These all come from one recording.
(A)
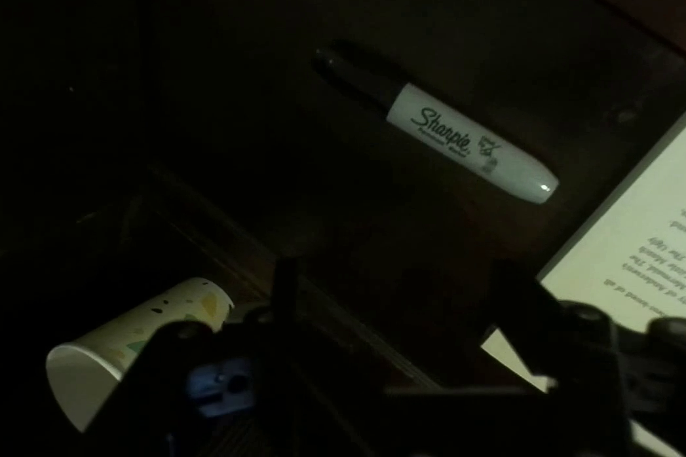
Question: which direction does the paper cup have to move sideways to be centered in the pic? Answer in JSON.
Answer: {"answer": "right"}

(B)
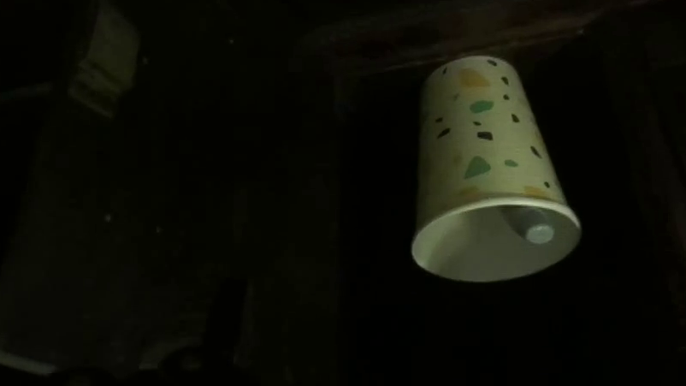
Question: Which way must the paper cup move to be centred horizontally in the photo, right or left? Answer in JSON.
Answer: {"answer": "left"}

